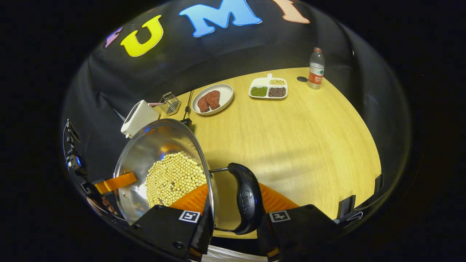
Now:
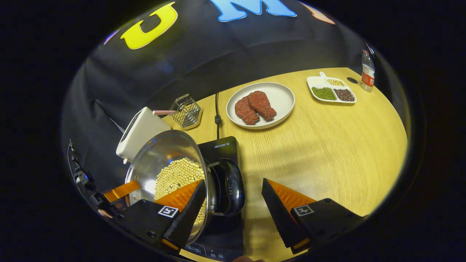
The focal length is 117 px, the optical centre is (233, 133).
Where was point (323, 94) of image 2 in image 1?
[258, 92]
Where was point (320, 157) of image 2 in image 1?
[235, 132]
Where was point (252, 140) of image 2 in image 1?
[202, 122]
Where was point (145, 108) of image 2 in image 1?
[143, 101]
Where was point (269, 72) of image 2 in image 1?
[230, 74]
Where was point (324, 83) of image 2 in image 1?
[265, 83]
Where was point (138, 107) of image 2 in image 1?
[136, 100]
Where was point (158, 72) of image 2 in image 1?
[151, 74]
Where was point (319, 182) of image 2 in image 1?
[230, 147]
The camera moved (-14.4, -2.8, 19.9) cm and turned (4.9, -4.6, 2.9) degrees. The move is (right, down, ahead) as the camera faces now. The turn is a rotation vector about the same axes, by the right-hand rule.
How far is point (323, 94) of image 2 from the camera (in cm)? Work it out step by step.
Same point in image 1: (258, 92)
Lens distortion: too large to triangulate
Estimated depth ≈ 26.2 cm
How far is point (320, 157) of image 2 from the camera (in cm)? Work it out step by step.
Same point in image 1: (235, 132)
Lens distortion: too large to triangulate
Estimated depth ≈ 19.3 cm
